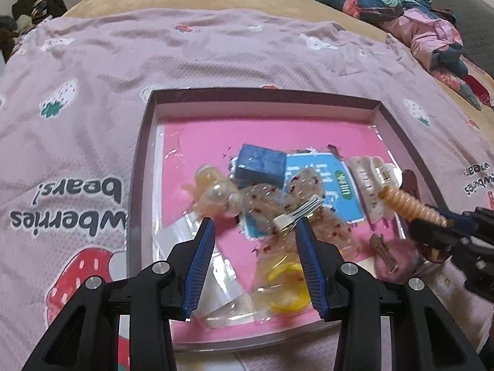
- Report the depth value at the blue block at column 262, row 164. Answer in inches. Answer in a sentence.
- The camera is separated from the blue block at column 262, row 164 by 8 in.
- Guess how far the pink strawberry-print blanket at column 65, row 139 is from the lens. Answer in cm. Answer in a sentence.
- From the viewpoint of this photo, the pink strawberry-print blanket at column 65, row 139 is 19 cm away.
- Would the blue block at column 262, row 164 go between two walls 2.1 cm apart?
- no
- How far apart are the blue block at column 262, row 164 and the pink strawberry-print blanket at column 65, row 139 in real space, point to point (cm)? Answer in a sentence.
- The segment joining the blue block at column 262, row 164 and the pink strawberry-print blanket at column 65, row 139 has a length of 21 cm.
